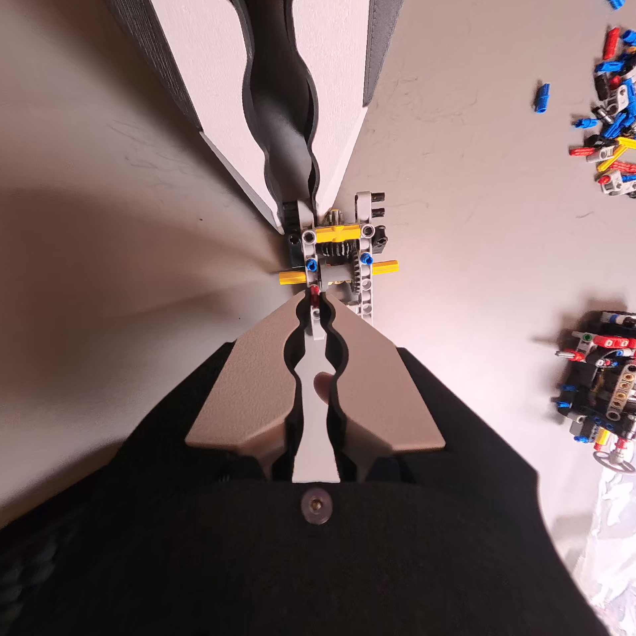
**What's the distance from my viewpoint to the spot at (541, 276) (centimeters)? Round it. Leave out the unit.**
21

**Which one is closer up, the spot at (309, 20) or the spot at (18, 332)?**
spot at (309, 20)

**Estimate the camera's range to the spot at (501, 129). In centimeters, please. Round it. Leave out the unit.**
18

